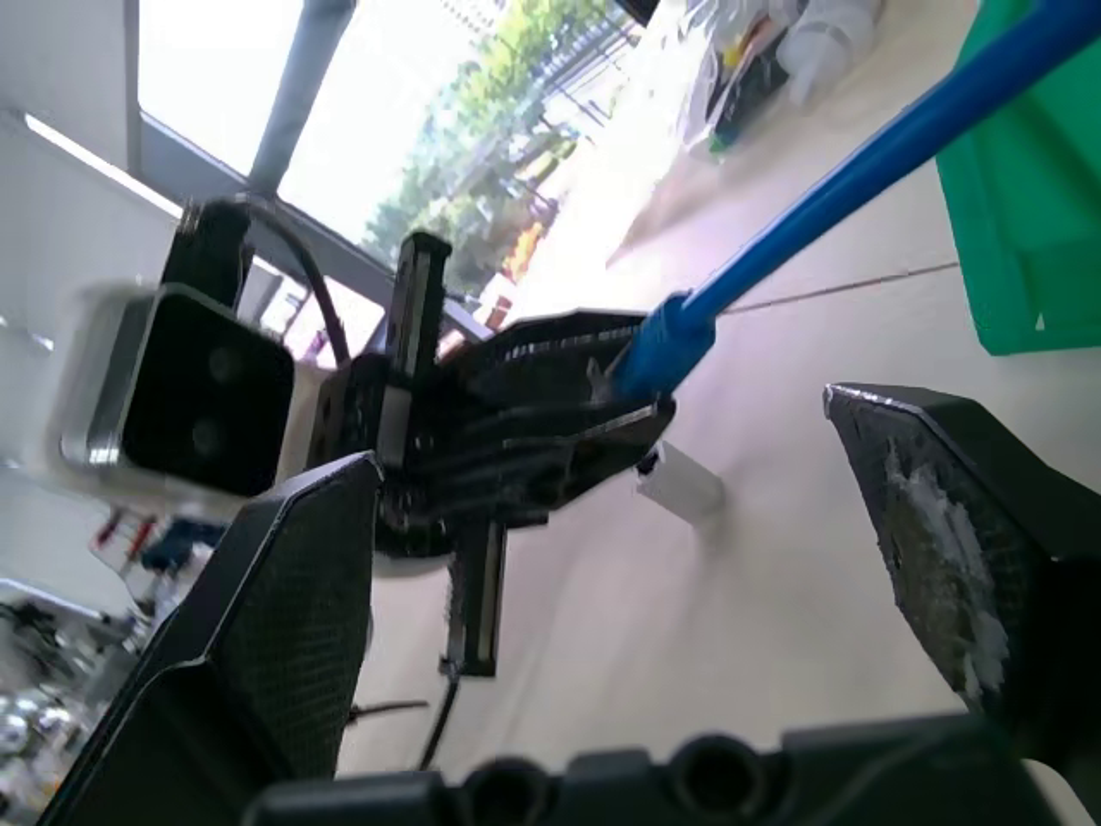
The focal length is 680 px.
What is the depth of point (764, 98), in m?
0.467
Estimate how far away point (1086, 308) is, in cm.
16.8
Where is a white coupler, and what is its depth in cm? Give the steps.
Location: (685, 482)
Endpoints: (664, 508), (696, 463)
Size in the image = √((696 − 664)² + (508 − 463)²) = 55 px
Real size ≈ 2.2 cm
Depth = focal length × real size / size in the image = 680 × 2.2 / 55 = 27.2 cm
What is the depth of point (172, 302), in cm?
14.4
